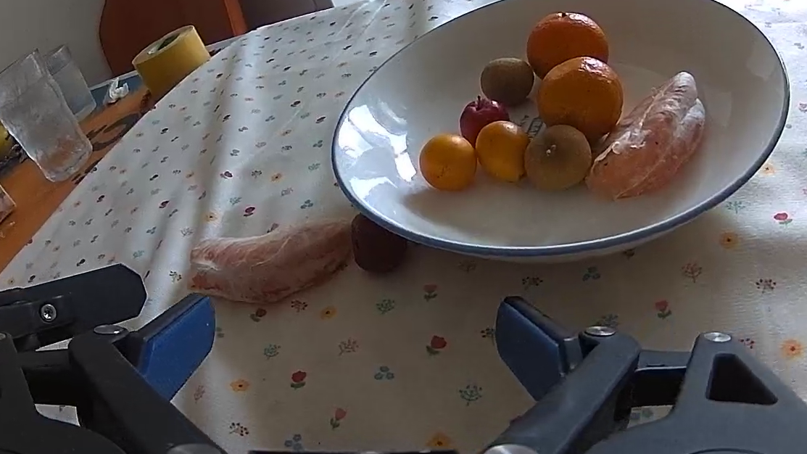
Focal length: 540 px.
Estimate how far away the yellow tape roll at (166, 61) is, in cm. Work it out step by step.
Actual span ≈ 7.8 cm
Edge pixels: (143, 81), (199, 36)
Apparent span = sqrt((199 - 143)^2 + (81 - 36)^2) = 72 px
Distance from the camera = focal length * actual span / apparent span = 540 * 7.8 / 72 = 58.5 cm
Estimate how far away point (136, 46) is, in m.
1.226
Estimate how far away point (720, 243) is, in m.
0.163
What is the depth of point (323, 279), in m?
0.238
